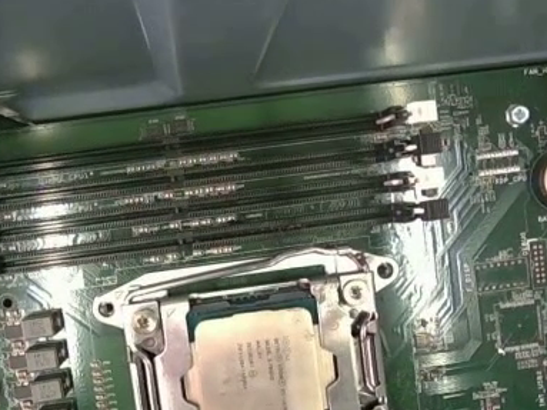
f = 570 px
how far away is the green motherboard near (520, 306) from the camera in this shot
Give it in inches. 8.0 in
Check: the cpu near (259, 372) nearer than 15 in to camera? yes
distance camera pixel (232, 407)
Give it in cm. 18.2 cm
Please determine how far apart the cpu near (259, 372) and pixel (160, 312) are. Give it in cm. 3.8 cm
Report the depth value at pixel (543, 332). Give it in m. 0.204 m
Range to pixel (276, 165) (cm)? 19.0 cm
